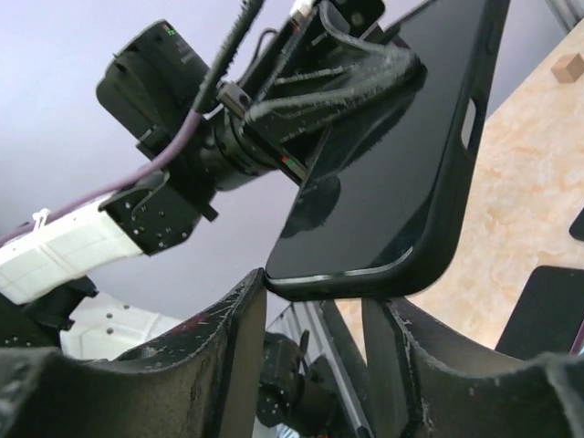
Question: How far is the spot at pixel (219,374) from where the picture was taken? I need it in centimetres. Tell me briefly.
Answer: Seen from the camera, the spot at pixel (219,374) lies at a depth of 7.3 centimetres.

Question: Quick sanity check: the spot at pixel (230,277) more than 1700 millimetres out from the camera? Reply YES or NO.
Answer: NO.

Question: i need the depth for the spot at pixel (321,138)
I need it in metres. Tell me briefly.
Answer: From the viewpoint of this photo, the spot at pixel (321,138) is 0.175 metres away.

